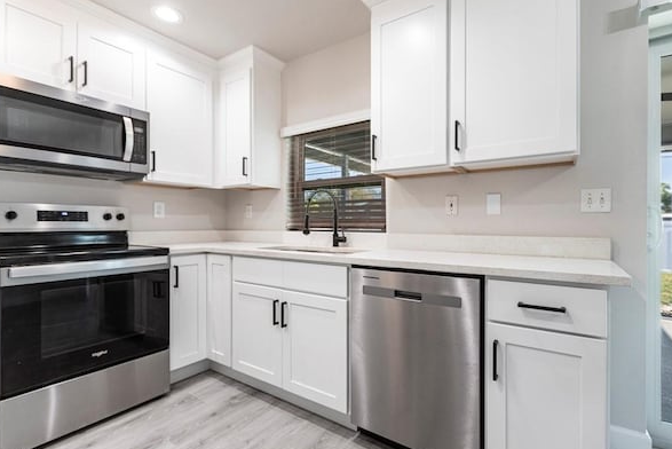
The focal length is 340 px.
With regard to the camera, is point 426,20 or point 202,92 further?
point 202,92

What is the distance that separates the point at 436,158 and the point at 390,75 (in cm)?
54

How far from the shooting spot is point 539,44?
1.47m

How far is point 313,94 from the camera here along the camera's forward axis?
2.68 meters

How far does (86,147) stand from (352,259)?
1.69 m

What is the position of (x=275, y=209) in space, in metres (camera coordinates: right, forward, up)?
(-0.52, 2.88, 0.13)

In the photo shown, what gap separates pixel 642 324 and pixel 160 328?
2.53 meters

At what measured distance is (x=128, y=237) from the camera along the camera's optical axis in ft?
8.10

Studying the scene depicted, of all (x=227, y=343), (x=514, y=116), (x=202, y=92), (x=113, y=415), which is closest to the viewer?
(x=514, y=116)

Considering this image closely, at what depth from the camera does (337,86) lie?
255 cm

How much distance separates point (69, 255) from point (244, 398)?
1250mm

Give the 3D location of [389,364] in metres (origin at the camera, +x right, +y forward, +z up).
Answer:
(0.24, 1.55, -0.64)

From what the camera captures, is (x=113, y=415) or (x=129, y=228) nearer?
(x=113, y=415)

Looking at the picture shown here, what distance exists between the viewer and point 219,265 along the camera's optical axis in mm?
2295

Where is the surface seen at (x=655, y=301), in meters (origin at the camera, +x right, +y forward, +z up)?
(1.48, 1.58, -0.36)

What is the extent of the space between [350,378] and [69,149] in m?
1.98

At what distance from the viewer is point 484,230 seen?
6.14 ft

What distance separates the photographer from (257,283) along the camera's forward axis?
81.8 inches

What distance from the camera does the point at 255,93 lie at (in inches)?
103

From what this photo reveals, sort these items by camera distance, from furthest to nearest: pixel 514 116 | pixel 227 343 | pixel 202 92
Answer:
pixel 202 92
pixel 227 343
pixel 514 116

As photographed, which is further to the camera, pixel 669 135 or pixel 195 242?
pixel 195 242

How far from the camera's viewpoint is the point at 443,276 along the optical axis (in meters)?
1.40

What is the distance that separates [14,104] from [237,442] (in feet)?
6.65
